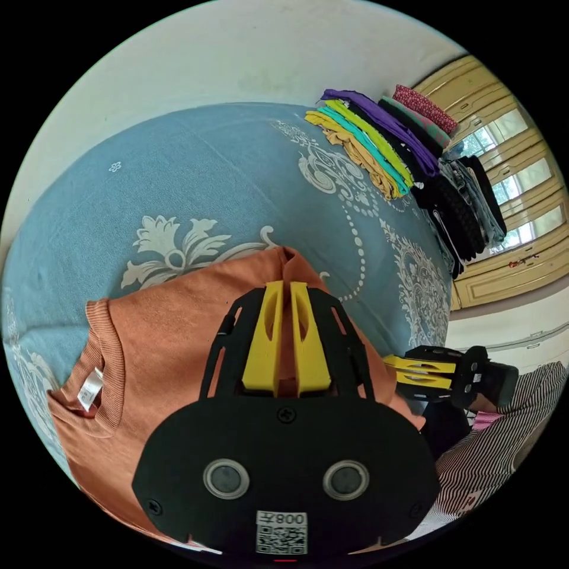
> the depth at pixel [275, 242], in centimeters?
About 20.1 centimeters
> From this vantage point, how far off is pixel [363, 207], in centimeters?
About 31.0 centimeters
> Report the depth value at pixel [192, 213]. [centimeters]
About 16.3 centimeters
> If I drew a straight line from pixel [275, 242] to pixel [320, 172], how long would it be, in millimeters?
About 209 millimeters
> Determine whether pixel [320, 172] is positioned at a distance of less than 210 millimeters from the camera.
No
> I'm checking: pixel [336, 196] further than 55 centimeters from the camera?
No
